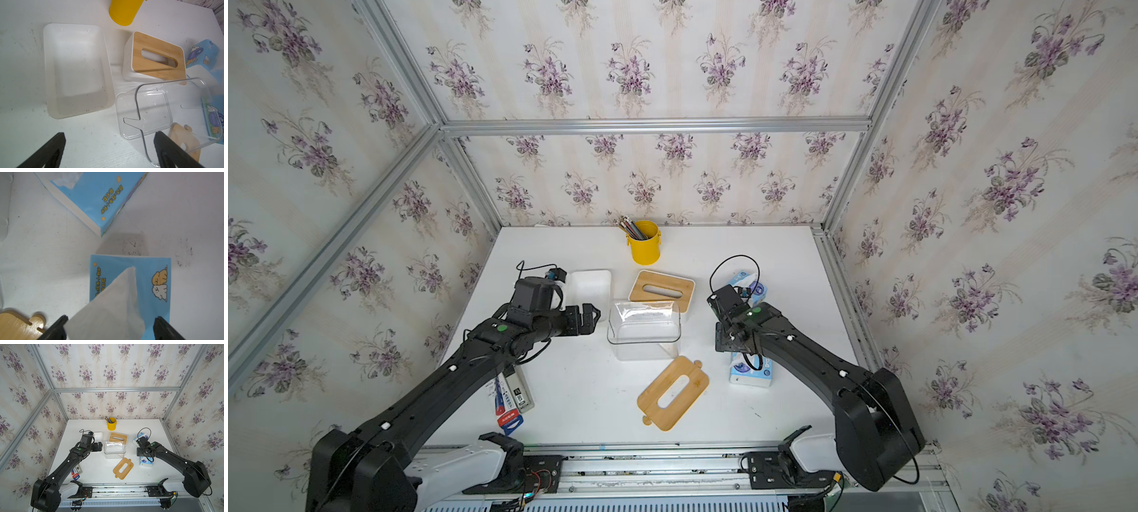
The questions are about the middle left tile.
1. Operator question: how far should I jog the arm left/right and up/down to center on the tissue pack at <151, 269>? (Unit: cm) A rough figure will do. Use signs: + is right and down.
(+5, -3)
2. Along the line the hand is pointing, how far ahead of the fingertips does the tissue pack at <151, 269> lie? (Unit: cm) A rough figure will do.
4
